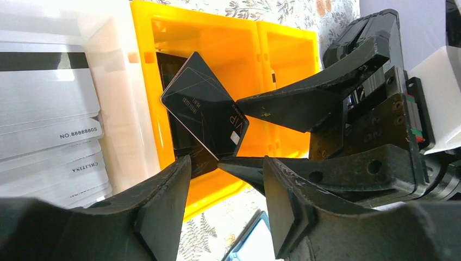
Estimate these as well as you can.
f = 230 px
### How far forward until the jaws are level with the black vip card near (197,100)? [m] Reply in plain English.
Along the gripper's pointing direction, the black vip card near (197,100) lies ahead of the fingertips by 0.048 metres.

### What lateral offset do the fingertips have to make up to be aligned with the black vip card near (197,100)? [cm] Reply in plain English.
Seen from the wrist camera, the black vip card near (197,100) is offset from the fingertips by 2.3 centimetres to the left.

